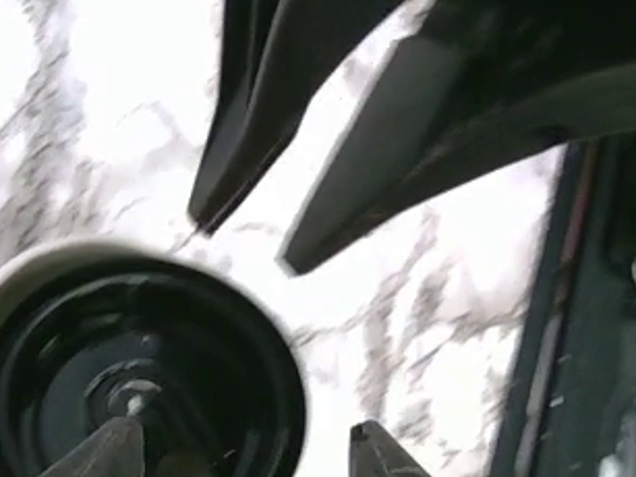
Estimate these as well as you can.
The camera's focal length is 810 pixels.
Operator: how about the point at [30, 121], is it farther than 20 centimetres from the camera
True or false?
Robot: true
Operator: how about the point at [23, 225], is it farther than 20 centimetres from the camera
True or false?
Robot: true
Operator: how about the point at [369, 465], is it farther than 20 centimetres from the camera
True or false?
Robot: false
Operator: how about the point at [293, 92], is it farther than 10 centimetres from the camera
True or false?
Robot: true
